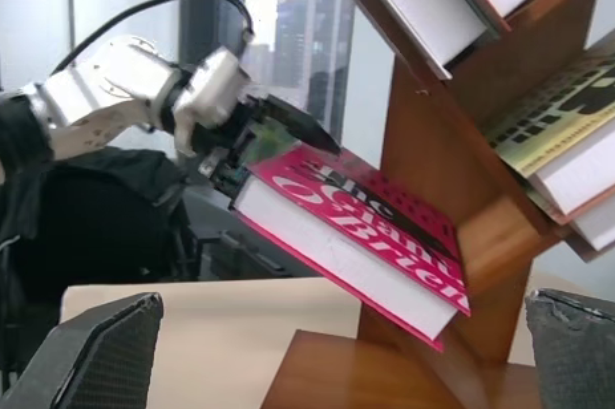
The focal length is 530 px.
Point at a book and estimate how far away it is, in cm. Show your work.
Position in the image: (330, 209)
Edges: (259, 162), (468, 301)
Span in pixels = √((468 − 259)² + (301 − 162)²) = 251 px
Physical span ≈ 16.3 cm
Depth = focal length × physical span / span in pixels = 530 × 16.3 / 251 = 34.4 cm
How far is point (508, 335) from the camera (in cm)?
51.3
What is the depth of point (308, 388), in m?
0.468
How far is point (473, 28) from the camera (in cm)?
27.1
